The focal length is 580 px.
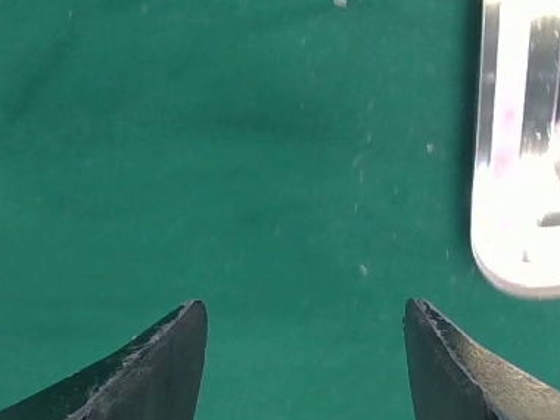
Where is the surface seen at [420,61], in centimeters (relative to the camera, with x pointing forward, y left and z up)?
(20.0, -5.0, 5.3)

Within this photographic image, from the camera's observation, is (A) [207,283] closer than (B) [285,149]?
No

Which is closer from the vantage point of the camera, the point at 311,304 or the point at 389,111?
the point at 389,111

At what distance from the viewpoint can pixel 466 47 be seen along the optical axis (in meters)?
0.198

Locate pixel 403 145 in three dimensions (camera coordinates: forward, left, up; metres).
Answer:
(0.213, -0.046, 0.024)

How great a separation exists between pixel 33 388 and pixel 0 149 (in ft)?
0.347

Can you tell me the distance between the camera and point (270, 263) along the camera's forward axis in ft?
0.757

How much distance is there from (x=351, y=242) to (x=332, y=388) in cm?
7.4

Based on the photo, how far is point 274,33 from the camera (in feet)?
0.643

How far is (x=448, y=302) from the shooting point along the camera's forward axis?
0.240 meters

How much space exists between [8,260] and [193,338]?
126mm

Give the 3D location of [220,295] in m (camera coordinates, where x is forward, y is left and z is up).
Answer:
(0.236, 0.024, -0.035)

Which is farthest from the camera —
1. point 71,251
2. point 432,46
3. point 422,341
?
point 71,251

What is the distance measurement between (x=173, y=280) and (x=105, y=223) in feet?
0.113

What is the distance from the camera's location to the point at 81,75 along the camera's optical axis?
201mm

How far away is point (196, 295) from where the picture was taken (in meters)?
0.236

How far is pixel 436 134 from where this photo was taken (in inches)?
8.32

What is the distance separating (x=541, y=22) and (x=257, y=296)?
15.0cm

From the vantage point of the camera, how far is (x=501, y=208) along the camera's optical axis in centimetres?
22.2

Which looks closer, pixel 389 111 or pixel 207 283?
pixel 389 111

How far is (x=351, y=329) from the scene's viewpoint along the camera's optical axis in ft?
0.802

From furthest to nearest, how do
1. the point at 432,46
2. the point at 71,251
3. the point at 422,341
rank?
1. the point at 71,251
2. the point at 432,46
3. the point at 422,341
